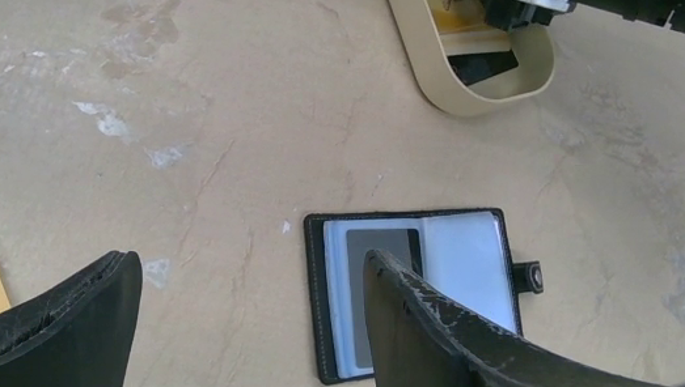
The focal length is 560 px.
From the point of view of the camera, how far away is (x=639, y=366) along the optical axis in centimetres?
46.2

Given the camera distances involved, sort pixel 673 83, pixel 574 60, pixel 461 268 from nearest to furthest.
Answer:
1. pixel 461 268
2. pixel 574 60
3. pixel 673 83

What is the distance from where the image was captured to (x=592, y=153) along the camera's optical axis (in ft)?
1.595

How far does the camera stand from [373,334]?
0.138m

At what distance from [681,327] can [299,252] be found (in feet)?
1.097

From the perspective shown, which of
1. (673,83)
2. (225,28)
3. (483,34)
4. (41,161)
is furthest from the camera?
(673,83)

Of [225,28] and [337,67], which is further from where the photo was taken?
[337,67]

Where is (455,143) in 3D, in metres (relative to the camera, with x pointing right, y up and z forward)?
(0.082, 0.038, 0.428)

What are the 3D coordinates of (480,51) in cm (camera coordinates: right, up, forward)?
(10.3, 10.9, 43.8)

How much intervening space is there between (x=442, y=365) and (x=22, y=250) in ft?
0.916

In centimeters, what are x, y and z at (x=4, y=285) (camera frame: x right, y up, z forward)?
(-18.1, -5.0, 28.3)

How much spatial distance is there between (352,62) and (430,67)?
5.4 centimetres

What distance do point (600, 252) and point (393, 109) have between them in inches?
8.07

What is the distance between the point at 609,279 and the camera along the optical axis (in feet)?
1.528

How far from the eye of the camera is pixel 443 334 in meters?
0.092

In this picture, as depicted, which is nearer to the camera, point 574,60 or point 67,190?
point 67,190

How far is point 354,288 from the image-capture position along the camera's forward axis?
1.178ft

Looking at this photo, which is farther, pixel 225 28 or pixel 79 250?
pixel 225 28

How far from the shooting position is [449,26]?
1.408 feet

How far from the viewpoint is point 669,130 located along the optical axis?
53.3 cm

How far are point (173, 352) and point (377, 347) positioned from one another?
218 millimetres

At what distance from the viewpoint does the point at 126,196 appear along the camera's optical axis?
0.319 meters

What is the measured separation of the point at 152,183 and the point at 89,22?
0.108 metres
